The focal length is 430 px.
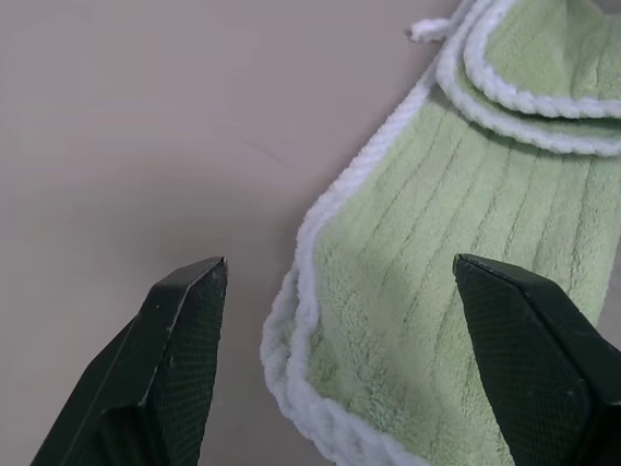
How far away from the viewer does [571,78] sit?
0.206 metres

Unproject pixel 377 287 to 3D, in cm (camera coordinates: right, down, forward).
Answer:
(2.1, 1.7, 13.8)

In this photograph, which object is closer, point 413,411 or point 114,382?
point 114,382

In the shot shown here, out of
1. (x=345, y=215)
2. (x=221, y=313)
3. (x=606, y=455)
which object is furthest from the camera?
(x=345, y=215)

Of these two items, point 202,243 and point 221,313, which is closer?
point 221,313

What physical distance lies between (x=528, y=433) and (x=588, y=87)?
0.189m

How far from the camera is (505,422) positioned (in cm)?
8.0

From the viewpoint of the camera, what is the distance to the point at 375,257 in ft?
0.484

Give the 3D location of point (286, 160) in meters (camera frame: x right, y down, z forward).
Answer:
(-0.011, -0.032, 0.188)

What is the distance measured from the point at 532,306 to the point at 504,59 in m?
0.171

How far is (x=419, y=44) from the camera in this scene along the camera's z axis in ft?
0.800

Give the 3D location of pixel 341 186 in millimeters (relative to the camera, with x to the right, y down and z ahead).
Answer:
(12, -18, 164)

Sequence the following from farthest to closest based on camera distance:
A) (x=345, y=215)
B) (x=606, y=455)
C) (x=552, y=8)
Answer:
(x=552, y=8), (x=345, y=215), (x=606, y=455)

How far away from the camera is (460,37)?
21.5cm

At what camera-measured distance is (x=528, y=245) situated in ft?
0.542

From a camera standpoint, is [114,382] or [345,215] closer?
[114,382]

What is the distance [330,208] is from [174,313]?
0.092m

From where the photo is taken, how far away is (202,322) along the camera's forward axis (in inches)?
3.26

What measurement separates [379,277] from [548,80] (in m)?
0.140

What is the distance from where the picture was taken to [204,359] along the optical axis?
8.3 cm

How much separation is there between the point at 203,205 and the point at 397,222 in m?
0.076

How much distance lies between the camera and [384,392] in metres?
0.114

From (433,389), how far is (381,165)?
8.9 centimetres
